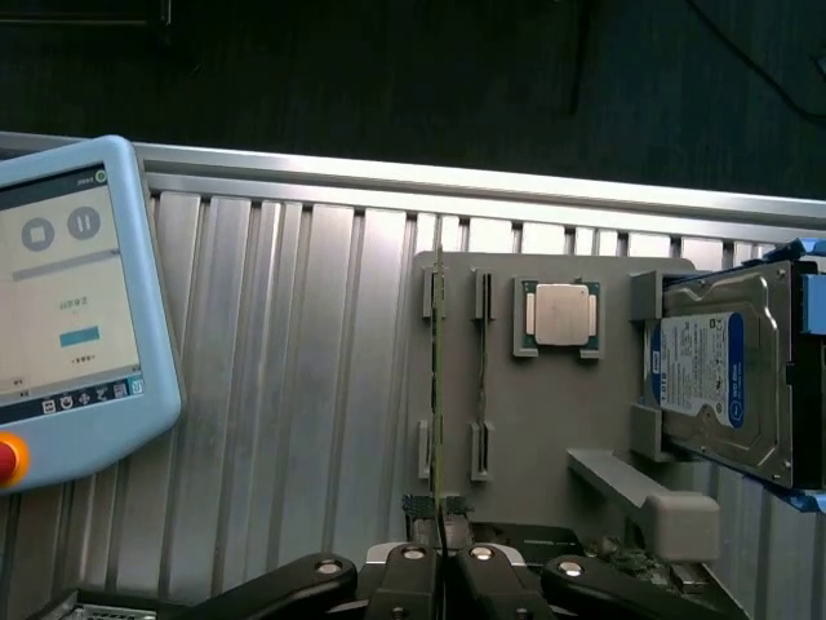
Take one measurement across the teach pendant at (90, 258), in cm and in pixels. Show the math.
Physical span ~ 22.8 cm
Endpoints: (90, 140), (90, 472)
Apparent span = 472 - 140 = 332 px
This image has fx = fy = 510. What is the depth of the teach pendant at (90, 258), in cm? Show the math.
Distance from the camera = focal length * physical span / apparent span = 510 * 22.8 / 332 = 35.0 cm
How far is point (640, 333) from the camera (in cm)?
36.8
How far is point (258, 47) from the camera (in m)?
1.28
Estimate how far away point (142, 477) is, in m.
0.38
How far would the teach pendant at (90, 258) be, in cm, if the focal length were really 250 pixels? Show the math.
Distance from the camera = focal length * physical span / apparent span = 250 * 22.8 / 332 = 17.2 cm
